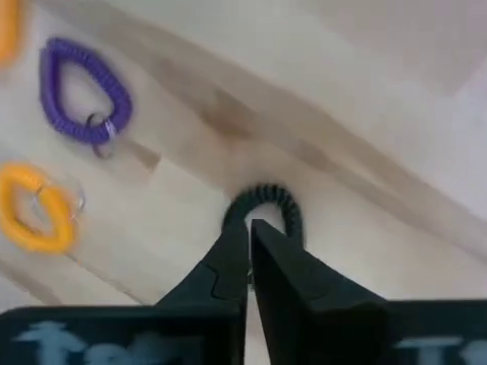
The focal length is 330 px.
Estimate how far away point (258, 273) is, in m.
0.090
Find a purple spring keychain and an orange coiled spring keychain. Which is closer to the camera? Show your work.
Purple spring keychain: pixel (63, 51), depth ≈ 16.1 cm
Orange coiled spring keychain: pixel (22, 176), depth ≈ 18.9 cm
Depths: 16.1 < 18.9
Closer: purple spring keychain
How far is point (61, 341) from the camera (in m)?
0.035
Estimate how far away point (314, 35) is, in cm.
13.9
